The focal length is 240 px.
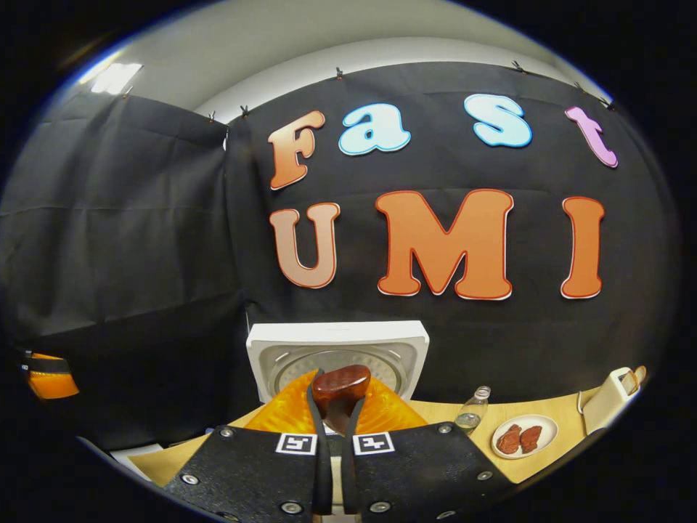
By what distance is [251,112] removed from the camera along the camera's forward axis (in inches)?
30.75

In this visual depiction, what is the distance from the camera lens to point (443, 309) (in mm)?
549

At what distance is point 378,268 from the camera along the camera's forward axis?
2.048 ft

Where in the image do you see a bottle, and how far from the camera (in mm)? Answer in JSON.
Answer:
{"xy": [470, 415], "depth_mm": 275}

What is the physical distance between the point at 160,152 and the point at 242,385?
1.070m

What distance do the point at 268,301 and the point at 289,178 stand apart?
19.33 inches

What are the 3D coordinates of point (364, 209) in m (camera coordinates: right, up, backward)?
(0.044, 0.163, -0.627)

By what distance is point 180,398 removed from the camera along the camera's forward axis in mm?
508

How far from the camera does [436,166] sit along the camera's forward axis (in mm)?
528

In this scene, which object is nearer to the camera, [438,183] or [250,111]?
[438,183]

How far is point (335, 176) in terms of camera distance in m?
0.654

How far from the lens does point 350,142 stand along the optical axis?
24.48 inches

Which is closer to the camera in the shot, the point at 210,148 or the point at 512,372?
the point at 512,372

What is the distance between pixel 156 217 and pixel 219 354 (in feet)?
1.948

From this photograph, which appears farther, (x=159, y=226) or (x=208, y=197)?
(x=208, y=197)

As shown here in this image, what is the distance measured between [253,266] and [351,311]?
0.408m

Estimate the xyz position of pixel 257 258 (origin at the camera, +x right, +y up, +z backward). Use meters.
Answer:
(-0.326, 0.015, -0.788)

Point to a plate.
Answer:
(525,436)

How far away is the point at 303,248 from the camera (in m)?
0.726

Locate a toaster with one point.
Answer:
[613,399]
